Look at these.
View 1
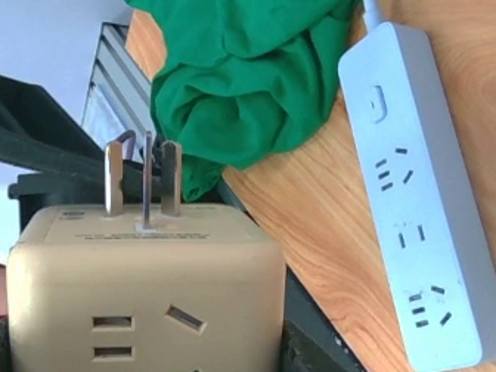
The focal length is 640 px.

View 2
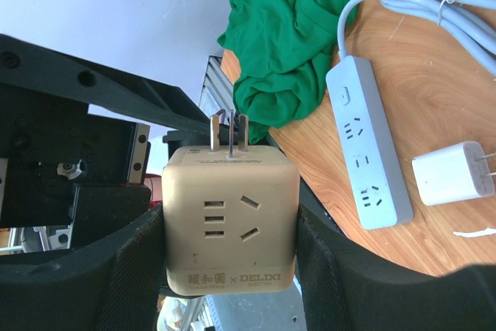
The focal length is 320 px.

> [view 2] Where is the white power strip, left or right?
right
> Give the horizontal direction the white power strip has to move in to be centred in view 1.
left
